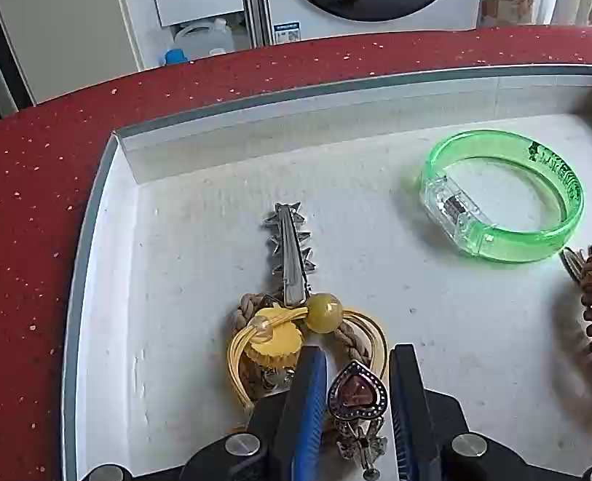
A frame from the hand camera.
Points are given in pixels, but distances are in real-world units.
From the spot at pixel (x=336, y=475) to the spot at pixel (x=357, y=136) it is 16.4 cm.
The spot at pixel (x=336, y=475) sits 12.7 cm from the camera.
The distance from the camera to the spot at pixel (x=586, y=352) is 13.8 cm.
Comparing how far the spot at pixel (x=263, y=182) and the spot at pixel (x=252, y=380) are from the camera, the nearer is the spot at pixel (x=252, y=380).
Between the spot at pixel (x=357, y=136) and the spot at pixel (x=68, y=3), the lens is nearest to the spot at pixel (x=357, y=136).
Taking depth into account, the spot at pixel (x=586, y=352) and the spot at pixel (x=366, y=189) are 12.0 cm apart.
